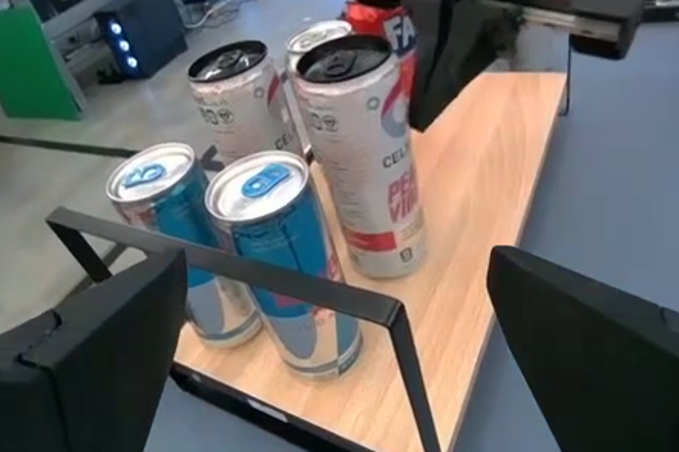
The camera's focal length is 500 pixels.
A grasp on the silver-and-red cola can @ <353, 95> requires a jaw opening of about 5.3 centimetres.
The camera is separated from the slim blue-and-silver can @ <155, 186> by 26.4 centimetres.
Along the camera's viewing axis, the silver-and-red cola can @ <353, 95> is 26.0 centimetres out.
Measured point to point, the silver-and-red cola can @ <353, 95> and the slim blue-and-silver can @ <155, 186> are 11.5 centimetres apart.
